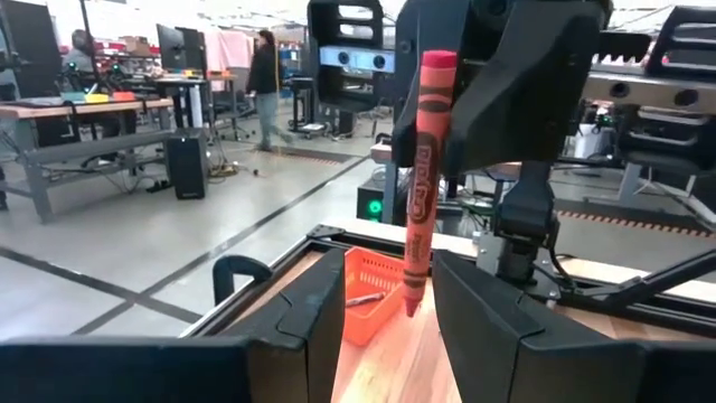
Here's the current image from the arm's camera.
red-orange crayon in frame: 1
